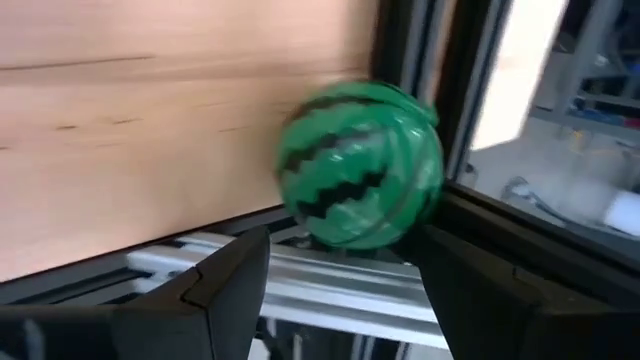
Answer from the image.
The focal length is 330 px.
**How far away from the viewer does the dark green striped toy ball sit, in millimeters?**
92

**To line the tool tip up with the dark green striped toy ball, do you move up or down in the image?**
up

**Tell me the sideways distance I'd have to cover to line up with the dark green striped toy ball. Measure in millimeters. Use signs: + is right.**
+1

